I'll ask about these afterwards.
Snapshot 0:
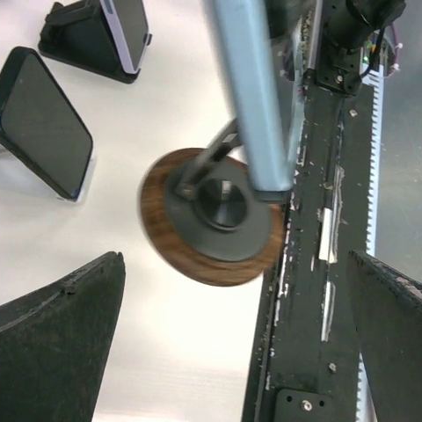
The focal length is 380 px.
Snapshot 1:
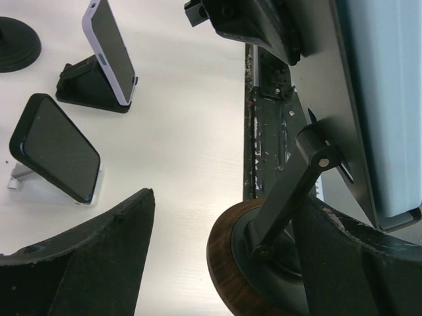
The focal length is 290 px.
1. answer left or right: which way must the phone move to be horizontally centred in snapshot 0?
right
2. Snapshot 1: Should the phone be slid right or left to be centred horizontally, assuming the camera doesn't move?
right
